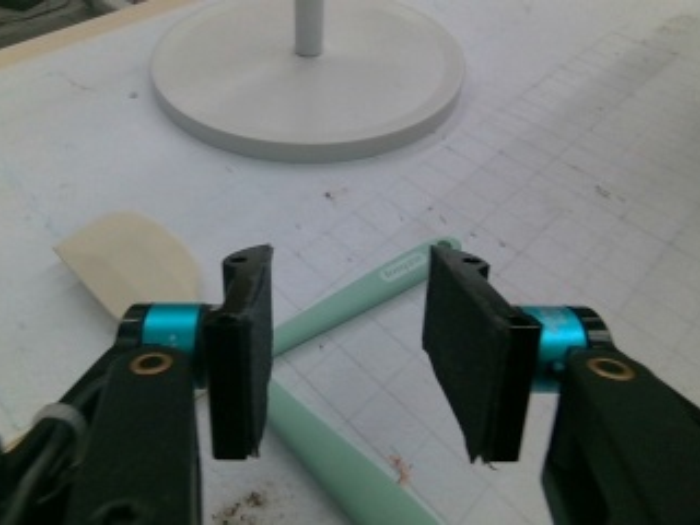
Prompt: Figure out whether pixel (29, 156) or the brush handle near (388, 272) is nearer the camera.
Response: brush handle near (388, 272)

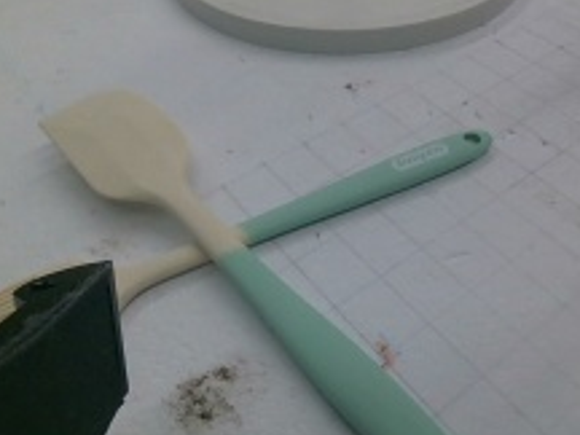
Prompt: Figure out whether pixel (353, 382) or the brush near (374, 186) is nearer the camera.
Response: pixel (353, 382)

